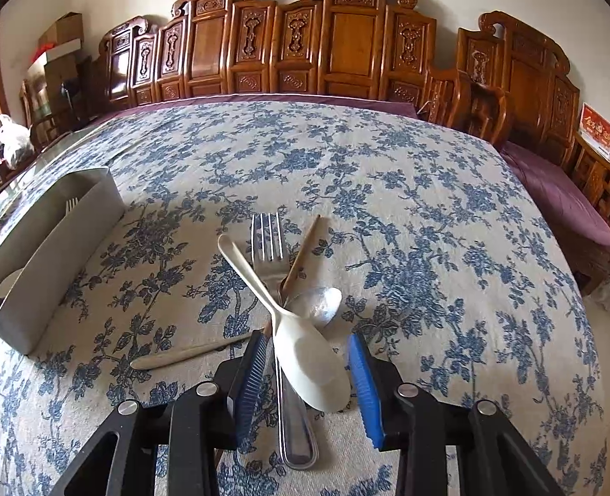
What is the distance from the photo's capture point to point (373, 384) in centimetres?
7.8

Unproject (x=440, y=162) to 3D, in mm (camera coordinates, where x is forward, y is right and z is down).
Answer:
(344, 195, -129)

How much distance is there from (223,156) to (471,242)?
1.020 feet

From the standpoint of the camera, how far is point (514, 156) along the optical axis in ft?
2.171

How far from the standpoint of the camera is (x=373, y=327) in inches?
6.42

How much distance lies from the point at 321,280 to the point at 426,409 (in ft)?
0.436

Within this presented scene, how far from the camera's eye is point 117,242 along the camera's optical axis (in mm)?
219

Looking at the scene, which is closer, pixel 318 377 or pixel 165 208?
pixel 318 377

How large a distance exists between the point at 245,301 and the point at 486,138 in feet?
2.523

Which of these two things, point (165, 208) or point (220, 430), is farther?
point (165, 208)

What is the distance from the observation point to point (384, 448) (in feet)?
0.190

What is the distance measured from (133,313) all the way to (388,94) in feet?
3.854

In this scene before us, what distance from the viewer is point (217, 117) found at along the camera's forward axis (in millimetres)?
469

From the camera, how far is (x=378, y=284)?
7.42 inches

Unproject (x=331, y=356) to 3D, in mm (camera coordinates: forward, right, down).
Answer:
(134, 14, 57)

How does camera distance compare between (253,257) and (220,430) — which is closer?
(220,430)

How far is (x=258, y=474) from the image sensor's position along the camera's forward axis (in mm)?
99
